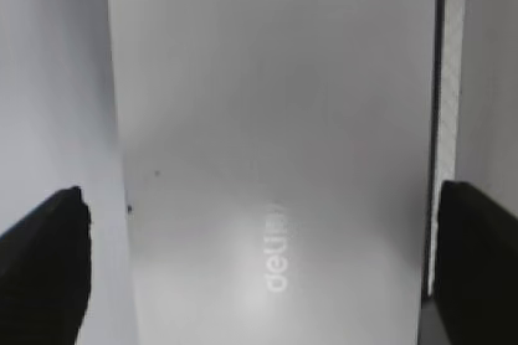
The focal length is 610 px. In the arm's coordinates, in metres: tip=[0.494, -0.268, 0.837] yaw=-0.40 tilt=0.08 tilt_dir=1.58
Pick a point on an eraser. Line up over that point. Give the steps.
Eraser: pixel (275, 145)
Spot straight below the gripper: (260, 213)
Error right in the picture ~ 0.003 m
Error up in the picture ~ 0.015 m
Picture right, in the arm's axes = (cos(yaw), sin(yaw)) = (cos(-0.40), sin(-0.40)) = (0.921, -0.389)
Picture up, in the arm's axes = (-sin(yaw), cos(yaw)) = (0.389, 0.921)
Move = error right * picture right + error up * picture up = 0.003 * (0.921, -0.389) + 0.015 * (0.389, 0.921) = (0.009, 0.013) m
Target = tip + move = (0.494, -0.268) + (0.009, 0.013) = (0.503, -0.255) m
Length of the move = sqrt(0.009**2 + 0.013**2) = 0.016 m
Lined up to begin with (within 0.02 m)? 0.016 < 0.02, so yes
